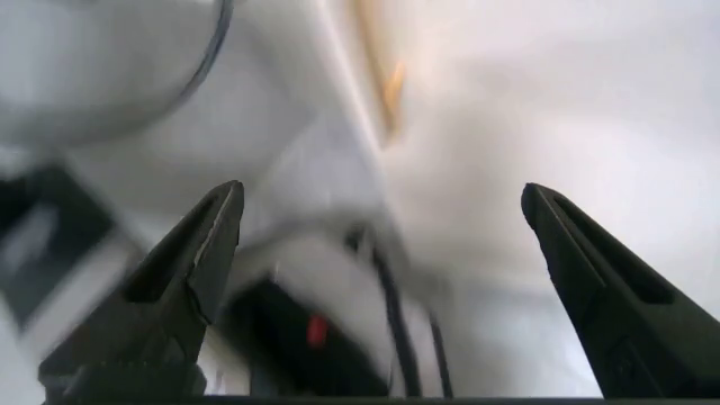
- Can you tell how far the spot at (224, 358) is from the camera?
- 0.562 metres.
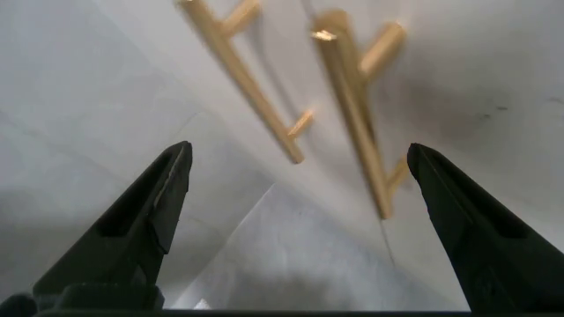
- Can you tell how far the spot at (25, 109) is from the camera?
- 0.432 metres.
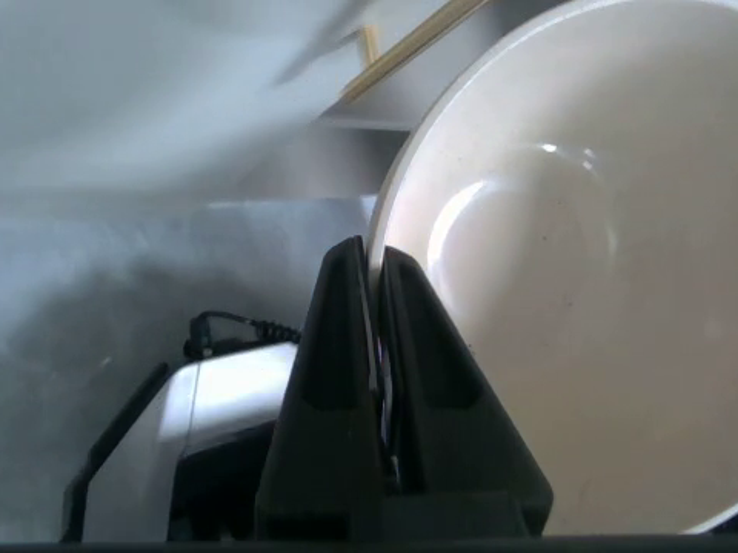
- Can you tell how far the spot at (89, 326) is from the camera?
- 0.643 metres.
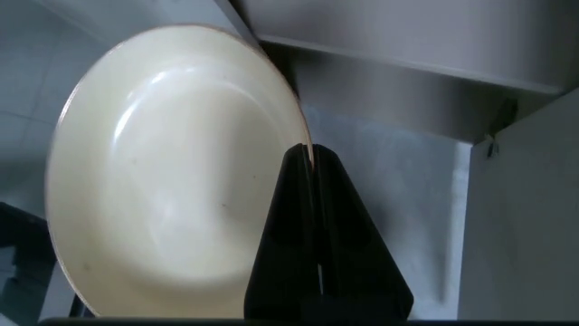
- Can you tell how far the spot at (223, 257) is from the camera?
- 0.184 metres.
